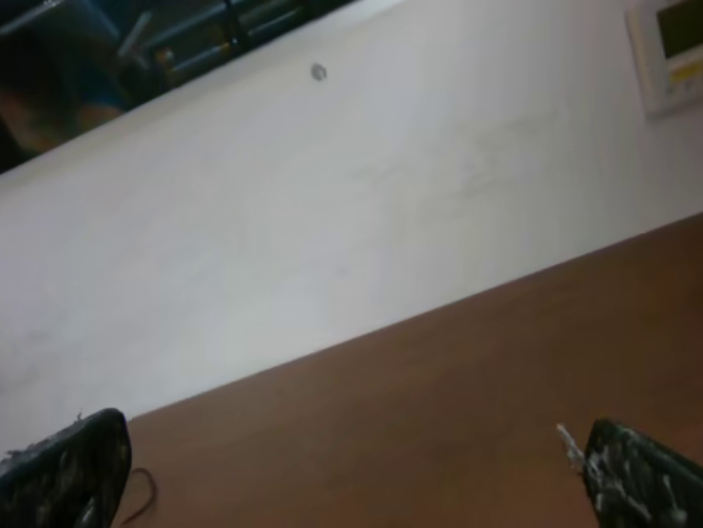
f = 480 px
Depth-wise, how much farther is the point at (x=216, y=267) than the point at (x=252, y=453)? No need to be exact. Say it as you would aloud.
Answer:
Thirteen centimetres
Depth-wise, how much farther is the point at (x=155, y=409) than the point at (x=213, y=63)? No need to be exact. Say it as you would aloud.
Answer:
Sixteen centimetres
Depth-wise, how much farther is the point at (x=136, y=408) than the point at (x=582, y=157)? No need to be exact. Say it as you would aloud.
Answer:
Fifteen centimetres
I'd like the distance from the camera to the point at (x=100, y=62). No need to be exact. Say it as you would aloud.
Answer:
Fifty-eight centimetres
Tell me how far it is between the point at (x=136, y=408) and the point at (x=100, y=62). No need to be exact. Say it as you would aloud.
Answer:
Forty-nine centimetres
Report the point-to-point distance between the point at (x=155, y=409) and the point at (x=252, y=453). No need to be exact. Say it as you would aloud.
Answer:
Twenty-nine centimetres
